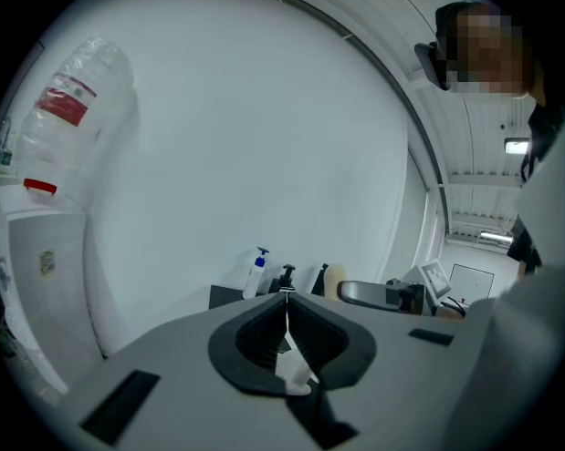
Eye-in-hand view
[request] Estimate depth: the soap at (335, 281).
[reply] 15.9 cm
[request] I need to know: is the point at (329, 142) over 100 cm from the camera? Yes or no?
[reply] no
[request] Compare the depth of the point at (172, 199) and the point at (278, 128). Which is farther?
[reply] the point at (278, 128)
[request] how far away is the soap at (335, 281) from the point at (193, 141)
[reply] 50.5 cm
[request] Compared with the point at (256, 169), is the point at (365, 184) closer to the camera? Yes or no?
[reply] no
